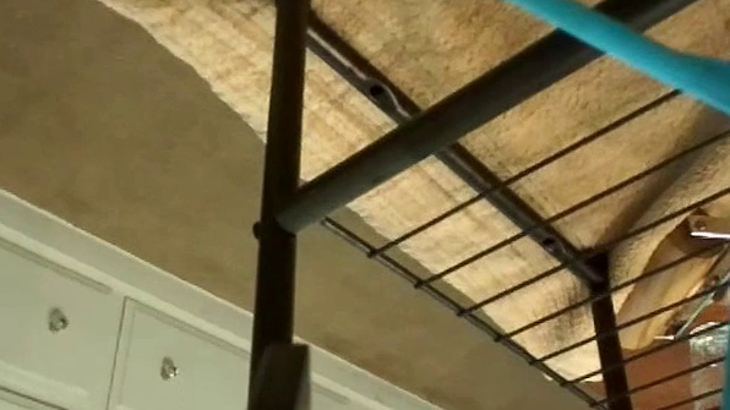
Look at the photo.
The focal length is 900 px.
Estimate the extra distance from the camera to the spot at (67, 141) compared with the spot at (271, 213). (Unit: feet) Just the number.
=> 4.2
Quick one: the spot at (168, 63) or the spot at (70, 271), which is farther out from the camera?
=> spot at (70, 271)
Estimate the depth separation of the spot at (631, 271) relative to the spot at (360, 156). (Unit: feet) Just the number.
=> 0.8
